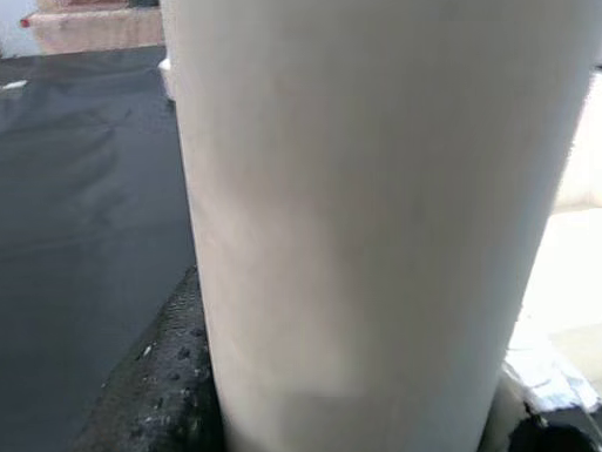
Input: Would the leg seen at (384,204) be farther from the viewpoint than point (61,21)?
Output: No
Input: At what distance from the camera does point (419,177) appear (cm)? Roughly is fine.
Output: 5cm
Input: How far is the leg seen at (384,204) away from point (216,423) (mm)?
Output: 37mm
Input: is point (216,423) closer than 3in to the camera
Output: Yes
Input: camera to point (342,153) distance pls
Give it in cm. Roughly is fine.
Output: 5cm
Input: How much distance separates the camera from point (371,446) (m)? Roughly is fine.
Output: 0.06m
